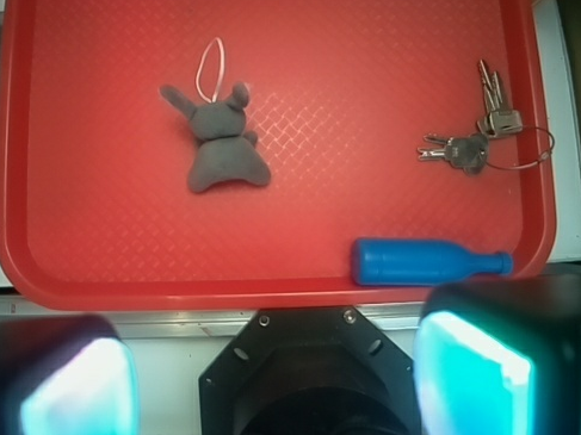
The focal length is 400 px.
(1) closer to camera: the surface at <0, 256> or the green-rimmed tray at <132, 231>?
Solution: not found
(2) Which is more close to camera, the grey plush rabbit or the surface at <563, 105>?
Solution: the grey plush rabbit
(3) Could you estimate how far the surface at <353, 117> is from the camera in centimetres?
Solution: roughly 29.6 cm
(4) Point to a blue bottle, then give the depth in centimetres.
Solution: <428, 261>, 26.6 cm
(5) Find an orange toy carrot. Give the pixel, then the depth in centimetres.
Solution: can't see any orange toy carrot
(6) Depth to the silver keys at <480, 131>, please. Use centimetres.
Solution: roughly 30.0 cm
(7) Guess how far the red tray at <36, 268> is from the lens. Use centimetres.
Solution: roughly 27.3 cm
